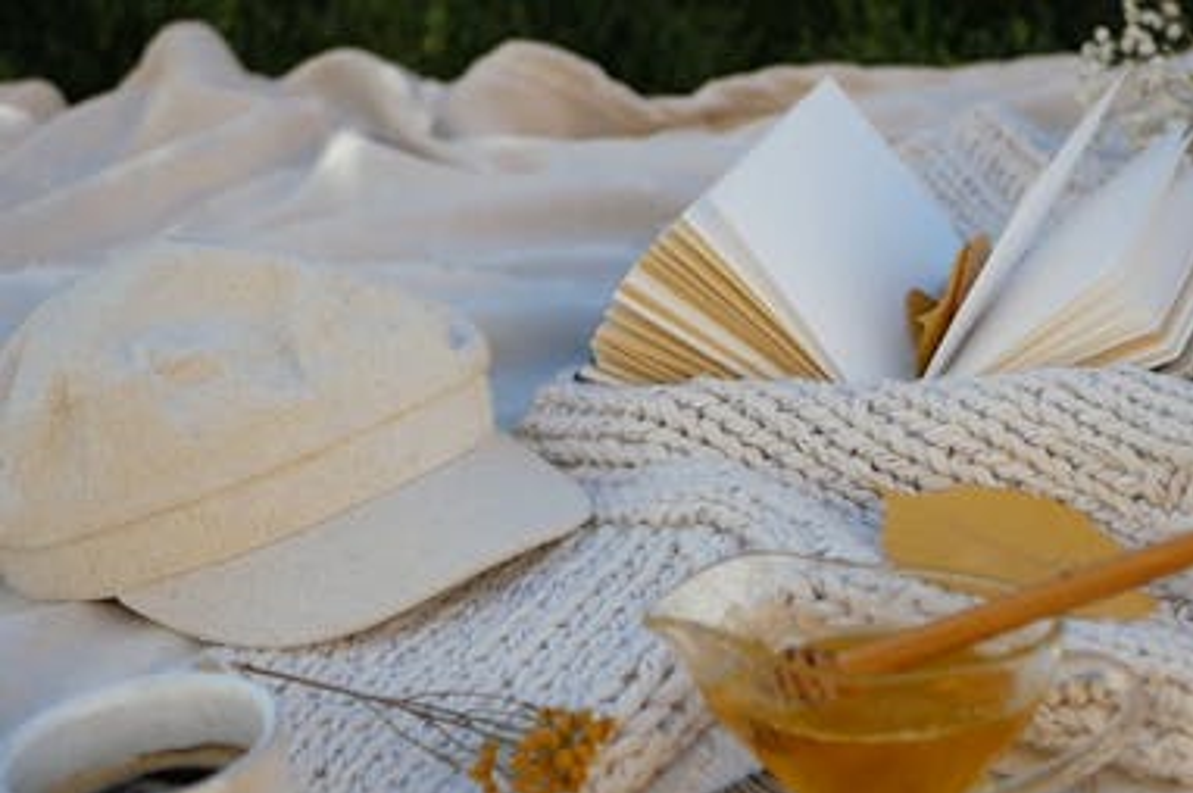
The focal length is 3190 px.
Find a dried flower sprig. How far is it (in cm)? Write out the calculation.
Pixel: (485, 735)
Endpoints: (235, 666), (594, 760)
Size in pixels = √((594 − 235)² + (760 − 666)²) = 371 px
True size ≈ 11.9 cm
Distance from the camera = focal length × true size ÷ size in pixels = 3190 × 11.9 ÷ 371 = 102.3 cm
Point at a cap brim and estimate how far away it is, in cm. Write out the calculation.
Pixel: (376, 554)
Endpoints: (163, 622), (576, 485)
Size in pixels = √((576 − 163)² + (622 − 485)²) = 435 px
True size ≈ 15.5 cm
Distance from the camera = focal length × true size ÷ size in pixels = 3190 × 15.5 ÷ 435 = 113.7 cm
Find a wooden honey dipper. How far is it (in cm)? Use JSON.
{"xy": [1016, 610], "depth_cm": 91.7}
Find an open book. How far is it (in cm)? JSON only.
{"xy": [891, 238], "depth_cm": 131.6}
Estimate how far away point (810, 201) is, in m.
1.287
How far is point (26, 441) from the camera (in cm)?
112.5
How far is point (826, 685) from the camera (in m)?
0.925
